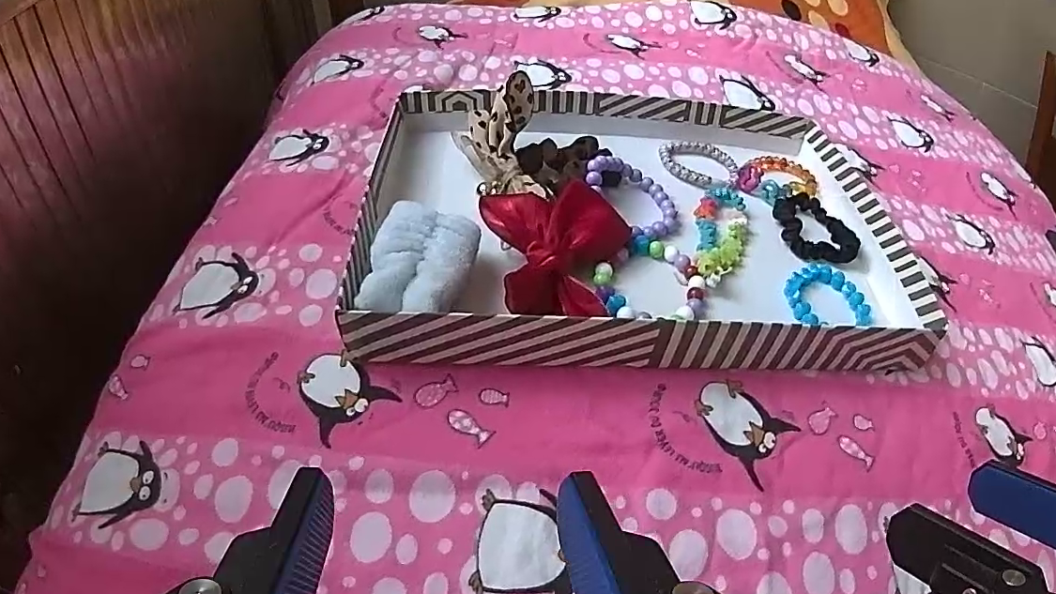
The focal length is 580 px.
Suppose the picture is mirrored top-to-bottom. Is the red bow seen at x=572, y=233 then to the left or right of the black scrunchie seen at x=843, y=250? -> Left.
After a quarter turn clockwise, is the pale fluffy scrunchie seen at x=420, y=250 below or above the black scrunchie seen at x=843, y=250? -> Above.
